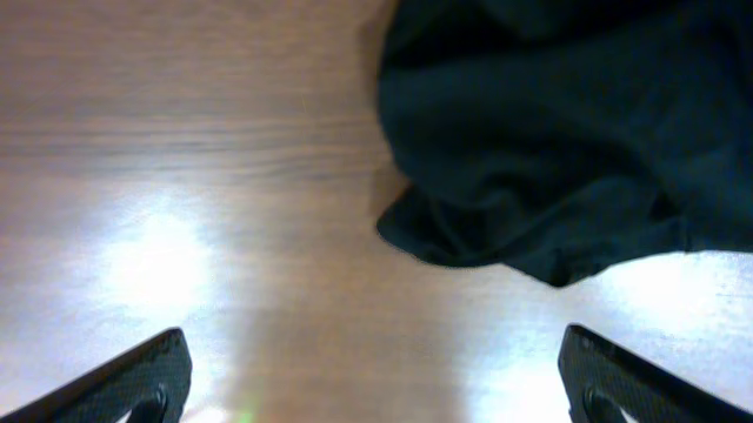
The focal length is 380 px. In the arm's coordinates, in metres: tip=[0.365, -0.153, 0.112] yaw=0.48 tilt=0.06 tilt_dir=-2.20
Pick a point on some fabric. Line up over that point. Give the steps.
Fabric: pixel (566, 105)
Where the gripper would land: (389, 168)
Offset right in the image ≈ 0.084 m
Offset up in the image ≈ 0.036 m
Image right, in the arm's axes = (cos(yaw), sin(yaw)) = (cos(0.48), sin(0.48)) = (0.887, 0.462)
Image up, in the arm's axes = (-sin(yaw), cos(yaw)) = (-0.462, 0.887)
Move = offset right × image right + offset up × image up = 0.084 × (0.887, 0.462) + 0.036 × (-0.462, 0.887) = (0.058, 0.071) m
Target = tip + move = (0.365, -0.153) + (0.058, 0.071) = (0.423, -0.082) m
Distance to move = √(0.058² + 0.071²) = 0.092 m
Lined up to begin with (within 0.02 m)? 0.092 ≥ 0.02, so no
